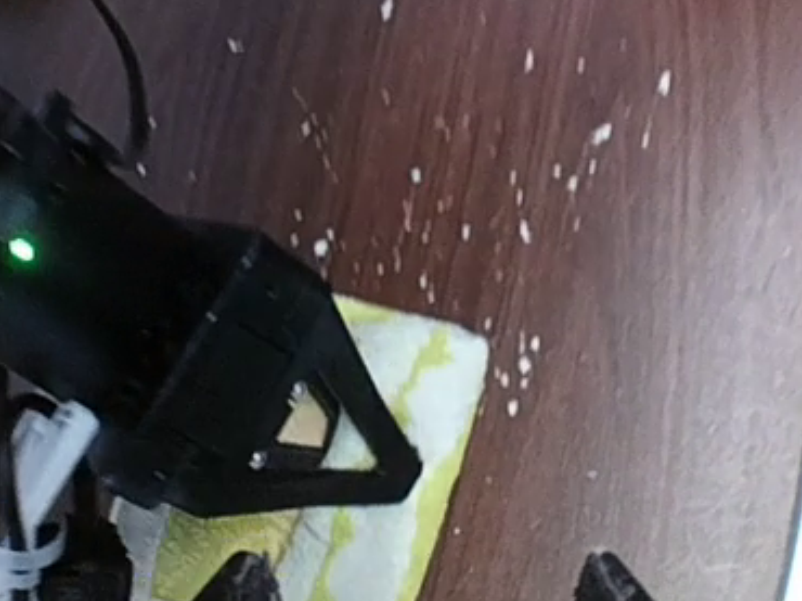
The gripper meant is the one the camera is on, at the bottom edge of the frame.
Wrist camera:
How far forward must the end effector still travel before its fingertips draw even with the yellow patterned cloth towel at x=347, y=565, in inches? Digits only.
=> 4
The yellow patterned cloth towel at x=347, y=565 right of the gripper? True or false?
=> false
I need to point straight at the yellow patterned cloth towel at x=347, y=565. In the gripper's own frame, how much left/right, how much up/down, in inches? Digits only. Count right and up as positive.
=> (-1, -5)
